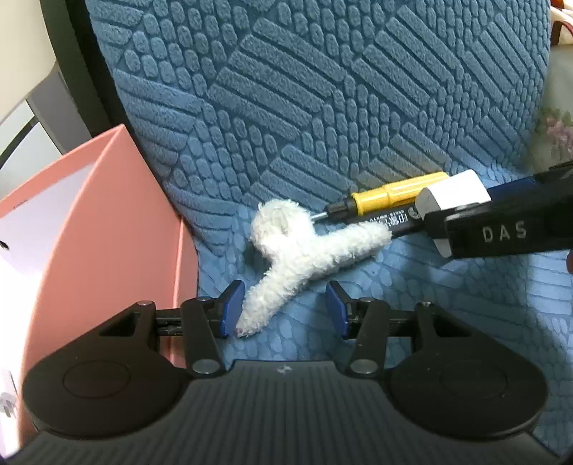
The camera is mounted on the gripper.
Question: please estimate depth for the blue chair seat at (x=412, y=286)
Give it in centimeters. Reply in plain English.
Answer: That's 16.5 cm.

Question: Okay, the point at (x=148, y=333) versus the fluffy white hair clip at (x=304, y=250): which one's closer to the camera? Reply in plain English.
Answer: The point at (x=148, y=333) is the nearer one.

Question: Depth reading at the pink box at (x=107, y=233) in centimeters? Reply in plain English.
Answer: The depth is 10.8 cm.

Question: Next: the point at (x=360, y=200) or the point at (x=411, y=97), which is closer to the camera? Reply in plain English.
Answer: The point at (x=411, y=97) is nearer the lens.

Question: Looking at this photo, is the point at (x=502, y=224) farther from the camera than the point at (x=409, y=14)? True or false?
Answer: False

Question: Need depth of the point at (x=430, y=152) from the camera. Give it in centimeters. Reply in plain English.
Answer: Somewhere near 19.2 cm.

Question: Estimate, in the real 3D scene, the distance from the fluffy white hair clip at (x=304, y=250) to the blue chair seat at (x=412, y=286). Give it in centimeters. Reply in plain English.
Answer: Around 7.9 cm, point to point.

